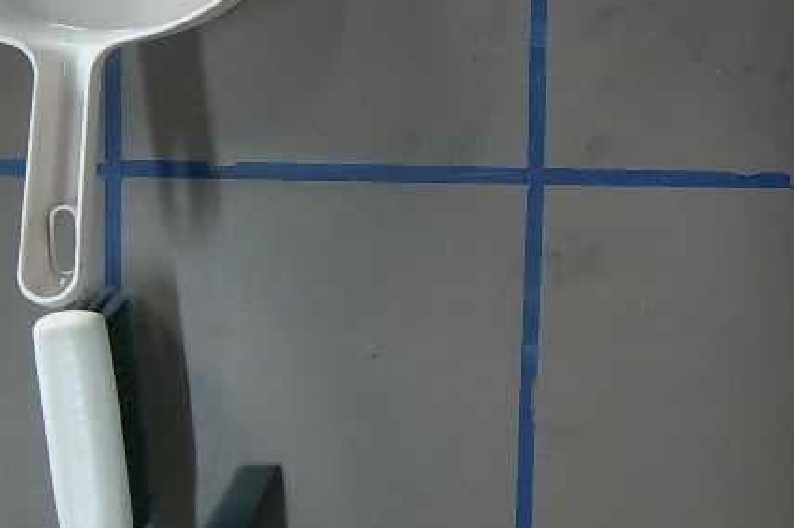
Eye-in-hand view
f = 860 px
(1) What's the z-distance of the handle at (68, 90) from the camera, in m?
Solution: 0.44 m
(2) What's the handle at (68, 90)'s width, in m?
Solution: 0.03 m
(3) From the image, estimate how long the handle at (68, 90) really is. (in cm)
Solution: 13 cm
